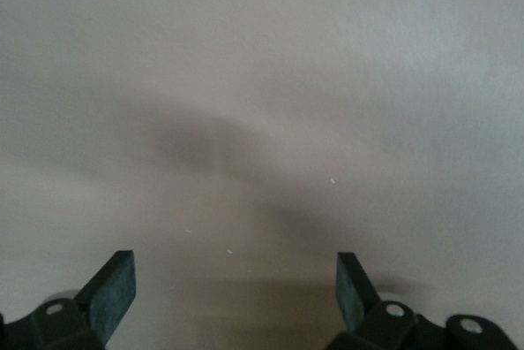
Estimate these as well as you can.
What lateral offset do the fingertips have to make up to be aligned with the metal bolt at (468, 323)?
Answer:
Seen from the wrist camera, the metal bolt at (468, 323) is offset from the fingertips by 7.1 cm to the right.
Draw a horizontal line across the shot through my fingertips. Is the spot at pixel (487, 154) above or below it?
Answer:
In the shot, the spot at pixel (487, 154) is above the fingertips.
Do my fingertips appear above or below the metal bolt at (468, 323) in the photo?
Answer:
In the photo, the fingertips are above the metal bolt at (468, 323).
